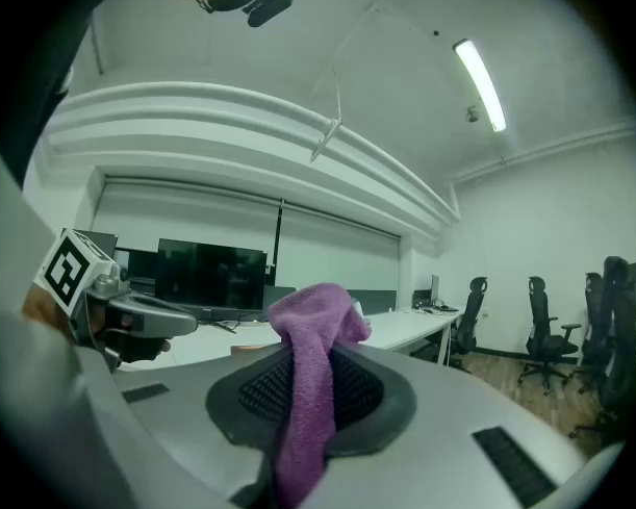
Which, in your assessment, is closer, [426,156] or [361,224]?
[361,224]

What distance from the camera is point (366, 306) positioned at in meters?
1.381

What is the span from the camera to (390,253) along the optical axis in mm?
2091

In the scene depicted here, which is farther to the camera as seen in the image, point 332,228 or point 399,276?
point 399,276

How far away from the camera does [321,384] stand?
0.269 ft

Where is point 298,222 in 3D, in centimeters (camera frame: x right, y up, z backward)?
(-19.0, 31.0, -149.1)

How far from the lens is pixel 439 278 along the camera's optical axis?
234.0 cm

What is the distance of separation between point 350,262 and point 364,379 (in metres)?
1.700

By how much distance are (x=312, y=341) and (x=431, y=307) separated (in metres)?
2.283

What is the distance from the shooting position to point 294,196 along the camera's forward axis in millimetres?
1354

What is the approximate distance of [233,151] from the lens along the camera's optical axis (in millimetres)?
1004

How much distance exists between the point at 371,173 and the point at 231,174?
1.156 metres

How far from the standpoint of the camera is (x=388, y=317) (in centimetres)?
131.4

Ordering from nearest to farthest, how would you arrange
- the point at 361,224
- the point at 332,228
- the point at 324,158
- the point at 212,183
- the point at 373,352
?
the point at 373,352 < the point at 212,183 < the point at 324,158 < the point at 332,228 < the point at 361,224

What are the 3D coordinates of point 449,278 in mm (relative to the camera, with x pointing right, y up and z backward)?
(2226, -390, -2202)

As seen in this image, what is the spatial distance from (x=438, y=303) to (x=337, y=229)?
1.708 meters

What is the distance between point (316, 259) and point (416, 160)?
8.019ft

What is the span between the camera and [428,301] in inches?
76.04

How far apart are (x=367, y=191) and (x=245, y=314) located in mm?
1591

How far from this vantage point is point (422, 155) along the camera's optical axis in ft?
6.795

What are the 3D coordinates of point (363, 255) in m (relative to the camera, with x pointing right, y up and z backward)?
(0.546, -0.012, -1.835)

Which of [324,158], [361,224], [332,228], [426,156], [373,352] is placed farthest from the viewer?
[426,156]

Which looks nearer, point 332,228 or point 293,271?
point 293,271
